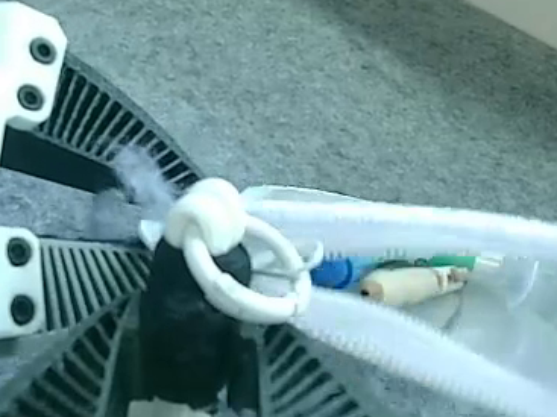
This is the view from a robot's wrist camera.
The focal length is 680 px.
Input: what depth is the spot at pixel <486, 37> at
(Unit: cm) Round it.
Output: 48
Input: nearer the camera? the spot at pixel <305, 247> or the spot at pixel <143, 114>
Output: spot at pixel <305, 247>
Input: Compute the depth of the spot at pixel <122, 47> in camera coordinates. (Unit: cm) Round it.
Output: 39
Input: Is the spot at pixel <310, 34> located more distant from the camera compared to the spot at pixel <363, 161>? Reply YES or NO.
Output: YES
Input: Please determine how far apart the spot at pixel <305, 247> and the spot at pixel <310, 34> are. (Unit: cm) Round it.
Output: 32
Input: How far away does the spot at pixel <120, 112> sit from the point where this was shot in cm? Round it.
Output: 16
